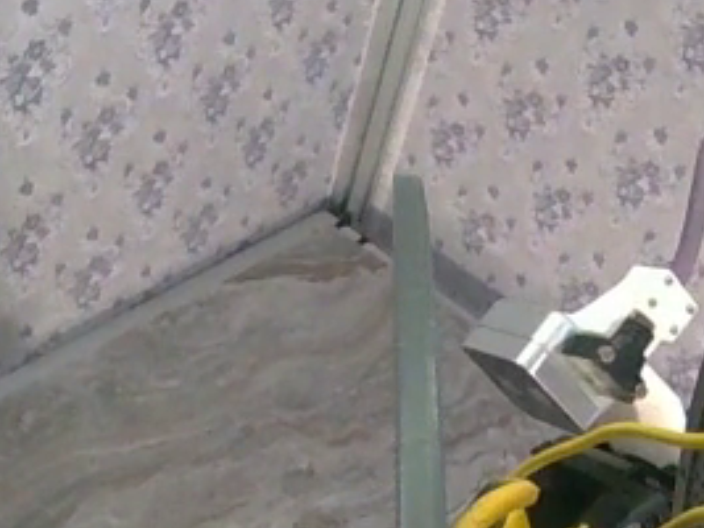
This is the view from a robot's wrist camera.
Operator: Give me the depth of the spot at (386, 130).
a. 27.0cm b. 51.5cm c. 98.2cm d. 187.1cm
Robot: c. 98.2cm
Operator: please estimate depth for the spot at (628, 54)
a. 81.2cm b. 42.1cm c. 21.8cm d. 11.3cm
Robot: a. 81.2cm
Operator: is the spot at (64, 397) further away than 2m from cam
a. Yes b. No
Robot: b. No
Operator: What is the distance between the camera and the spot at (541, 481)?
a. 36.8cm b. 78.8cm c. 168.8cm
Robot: a. 36.8cm
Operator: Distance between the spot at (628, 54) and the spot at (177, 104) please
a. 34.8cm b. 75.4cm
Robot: a. 34.8cm
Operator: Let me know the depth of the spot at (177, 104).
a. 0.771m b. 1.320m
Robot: a. 0.771m
